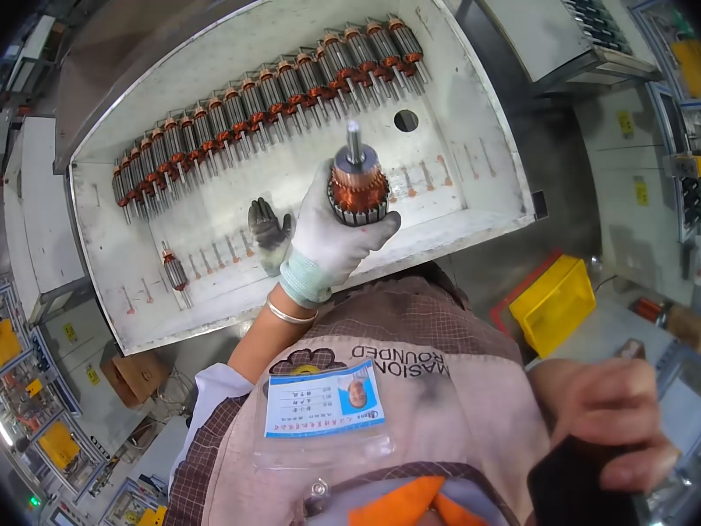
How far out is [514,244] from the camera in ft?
4.206

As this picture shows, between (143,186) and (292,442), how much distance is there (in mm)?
828

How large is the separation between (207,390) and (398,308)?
0.774ft

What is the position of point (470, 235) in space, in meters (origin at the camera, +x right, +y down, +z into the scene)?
(0.197, -0.046, 0.414)

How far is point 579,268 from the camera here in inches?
47.27

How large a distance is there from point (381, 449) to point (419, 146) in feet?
2.365

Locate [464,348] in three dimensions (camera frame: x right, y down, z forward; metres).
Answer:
(0.111, 0.083, 0.237)

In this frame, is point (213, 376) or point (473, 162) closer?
point (213, 376)

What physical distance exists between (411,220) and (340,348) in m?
0.561

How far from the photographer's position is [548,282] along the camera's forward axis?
4.227ft

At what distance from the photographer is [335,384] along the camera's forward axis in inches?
7.51

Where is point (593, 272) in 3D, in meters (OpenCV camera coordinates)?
(1.835, 0.054, 1.416)

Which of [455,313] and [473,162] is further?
[473,162]

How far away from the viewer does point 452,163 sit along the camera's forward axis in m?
0.676

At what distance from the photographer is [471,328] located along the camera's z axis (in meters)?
0.259

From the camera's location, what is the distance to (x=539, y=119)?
118.4 cm

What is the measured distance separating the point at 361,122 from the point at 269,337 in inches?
24.67

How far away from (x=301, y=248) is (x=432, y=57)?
588mm

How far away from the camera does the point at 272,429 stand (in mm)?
162

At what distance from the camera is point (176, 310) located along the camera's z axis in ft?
2.650
